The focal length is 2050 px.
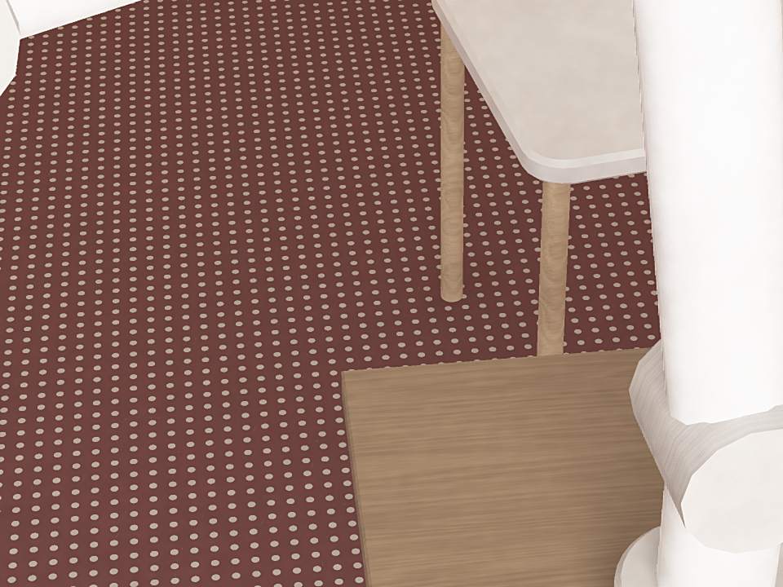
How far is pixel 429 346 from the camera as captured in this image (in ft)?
8.359

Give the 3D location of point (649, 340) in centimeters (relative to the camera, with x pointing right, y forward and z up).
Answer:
(32.0, 255.0, -5.8)

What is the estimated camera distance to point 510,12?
7.485 feet

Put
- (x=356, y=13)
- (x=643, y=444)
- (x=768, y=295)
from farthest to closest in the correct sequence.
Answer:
(x=356, y=13) → (x=643, y=444) → (x=768, y=295)

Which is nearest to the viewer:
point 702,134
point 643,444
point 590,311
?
point 702,134

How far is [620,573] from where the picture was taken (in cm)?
131.6

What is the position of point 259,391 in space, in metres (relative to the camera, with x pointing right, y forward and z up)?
(-0.159, 2.483, -0.119)

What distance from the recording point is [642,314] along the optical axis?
8.503ft

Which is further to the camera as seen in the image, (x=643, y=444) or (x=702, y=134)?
(x=643, y=444)

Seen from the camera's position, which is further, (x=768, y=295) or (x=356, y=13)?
(x=356, y=13)

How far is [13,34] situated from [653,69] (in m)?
0.321

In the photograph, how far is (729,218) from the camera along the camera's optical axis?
1.083m

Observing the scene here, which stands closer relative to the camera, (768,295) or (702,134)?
(702,134)

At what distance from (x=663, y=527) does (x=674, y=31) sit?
37.6 centimetres

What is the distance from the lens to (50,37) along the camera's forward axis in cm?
316.2

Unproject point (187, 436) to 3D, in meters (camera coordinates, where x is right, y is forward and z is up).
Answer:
(-0.241, 2.420, -0.169)

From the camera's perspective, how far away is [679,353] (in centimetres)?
116.1

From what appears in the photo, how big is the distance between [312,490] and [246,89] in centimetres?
87.6

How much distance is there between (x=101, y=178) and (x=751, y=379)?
1.811m

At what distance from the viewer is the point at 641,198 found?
109.99 inches

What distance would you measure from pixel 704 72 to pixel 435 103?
1975 mm

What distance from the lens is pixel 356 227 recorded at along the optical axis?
2.751 meters

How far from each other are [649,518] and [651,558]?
8.3cm
